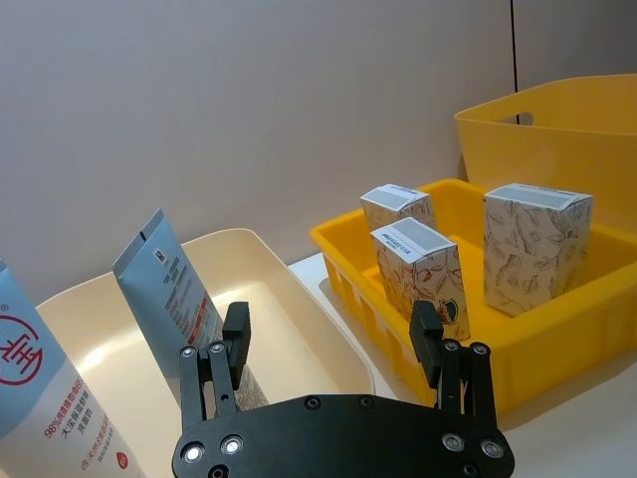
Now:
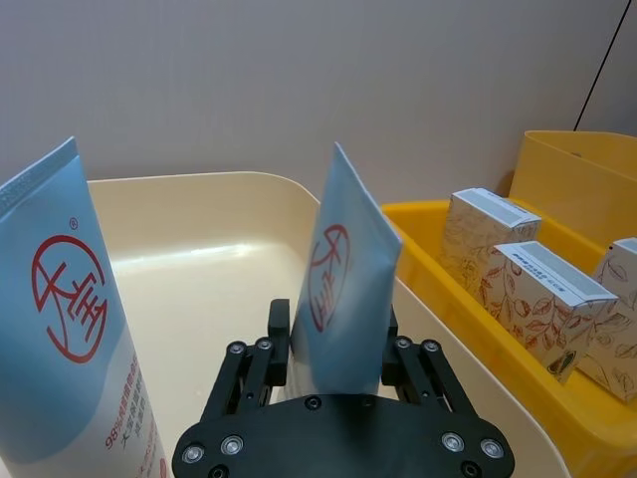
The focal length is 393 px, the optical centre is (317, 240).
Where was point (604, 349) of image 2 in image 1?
[517, 289]
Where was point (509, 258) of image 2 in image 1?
[378, 239]
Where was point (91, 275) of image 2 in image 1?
[24, 335]
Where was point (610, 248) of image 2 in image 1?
[484, 200]
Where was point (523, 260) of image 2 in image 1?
[388, 237]
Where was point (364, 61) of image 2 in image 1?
[274, 116]
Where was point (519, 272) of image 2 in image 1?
[384, 248]
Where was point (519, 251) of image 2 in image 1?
[389, 230]
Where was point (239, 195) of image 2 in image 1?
[211, 253]
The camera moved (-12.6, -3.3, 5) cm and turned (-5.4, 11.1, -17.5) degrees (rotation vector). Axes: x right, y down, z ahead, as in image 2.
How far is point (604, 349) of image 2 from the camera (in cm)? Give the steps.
In image 1: (517, 289)
Lens distortion: small
Corrected for the turn = (517, 289) rotated by (5.4, -11.1, 17.5) degrees = (412, 292)
Disparity in x = 412 - 604 = -192 px
Pixels from centre = 412 - 317 = 95 px
Depth = (focal length * move right - pixels from centre * move ahead) / disparity = (393 * (-12.6) - 95 * 5) / (-192) = (-4951.8 - 475) / (-192) = -5426.8 / (-192) = 28.3 cm
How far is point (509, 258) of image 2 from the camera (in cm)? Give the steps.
In image 1: (378, 239)
Lens distortion: small
Corrected for the turn = (378, 239) rotated by (5.4, -11.1, 17.5) degrees = (306, 209)
Disparity in x = 306 - 509 = -203 px
Pixels from centre = 306 - 317 = -11 px
Depth = (focal length * move right - pixels from centre * move ahead) / disparity = (393 * (-12.6) - (-11) * 5) / (-203) = (-4951.8 - (-55)) / (-203) = -4896.8 / (-203) = 24.1 cm
